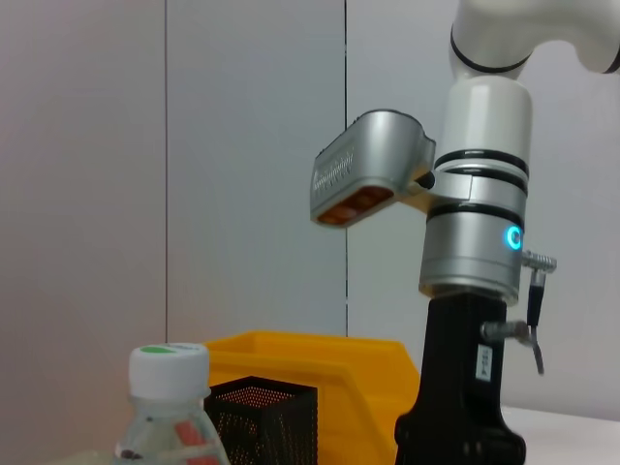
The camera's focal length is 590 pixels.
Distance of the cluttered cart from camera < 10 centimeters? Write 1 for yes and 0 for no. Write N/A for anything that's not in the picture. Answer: N/A
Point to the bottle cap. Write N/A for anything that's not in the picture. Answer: (170, 363)
